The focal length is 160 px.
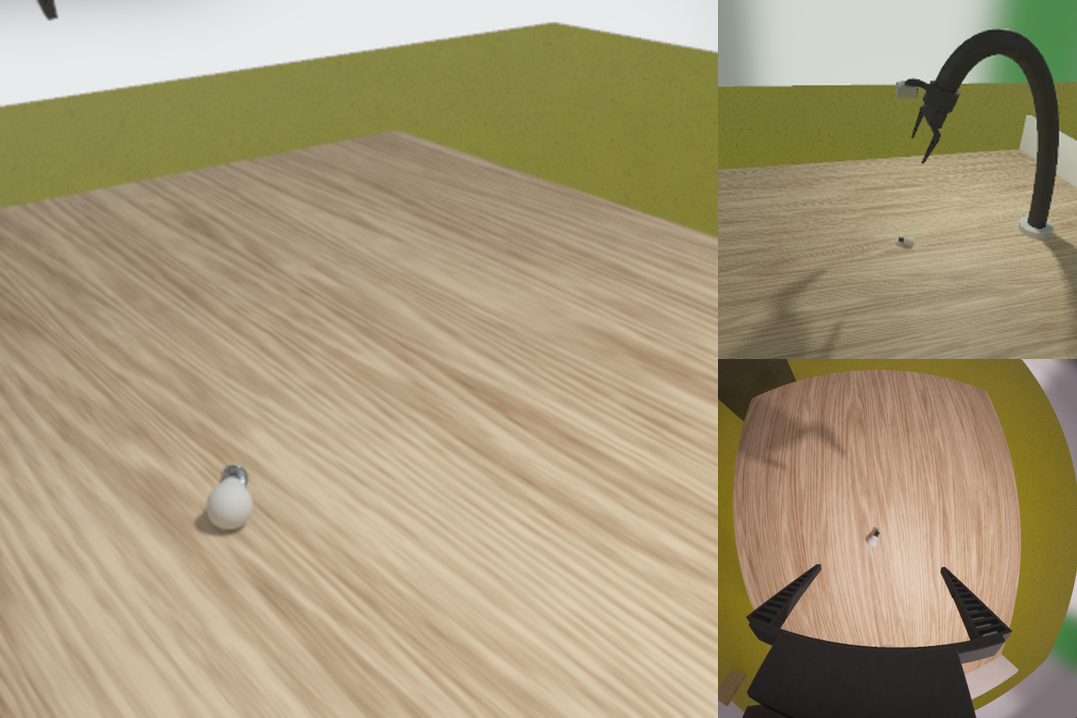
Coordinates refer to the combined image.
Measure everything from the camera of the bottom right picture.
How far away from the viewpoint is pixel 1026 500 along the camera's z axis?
4.792ft

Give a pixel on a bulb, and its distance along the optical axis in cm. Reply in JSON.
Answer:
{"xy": [873, 539], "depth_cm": 35.8}

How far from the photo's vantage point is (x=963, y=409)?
1.284 ft

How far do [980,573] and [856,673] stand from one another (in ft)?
1.62

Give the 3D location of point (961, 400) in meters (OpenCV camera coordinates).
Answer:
(0.227, -0.478, 0.387)

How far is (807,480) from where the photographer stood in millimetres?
334

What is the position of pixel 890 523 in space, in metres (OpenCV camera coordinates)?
(-0.017, -0.037, 0.382)

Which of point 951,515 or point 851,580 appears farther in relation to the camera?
point 951,515

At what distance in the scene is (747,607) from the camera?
1003 millimetres

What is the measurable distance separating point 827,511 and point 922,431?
0.33m

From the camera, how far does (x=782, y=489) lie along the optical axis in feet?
1.06

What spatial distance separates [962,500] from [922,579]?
0.24m

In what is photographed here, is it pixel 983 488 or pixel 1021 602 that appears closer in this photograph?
pixel 983 488

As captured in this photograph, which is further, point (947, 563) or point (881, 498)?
point (947, 563)

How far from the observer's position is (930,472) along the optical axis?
0.39 metres

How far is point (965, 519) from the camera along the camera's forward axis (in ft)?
1.38

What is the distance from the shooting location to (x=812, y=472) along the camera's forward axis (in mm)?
335

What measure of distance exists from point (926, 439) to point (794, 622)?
2.086 ft
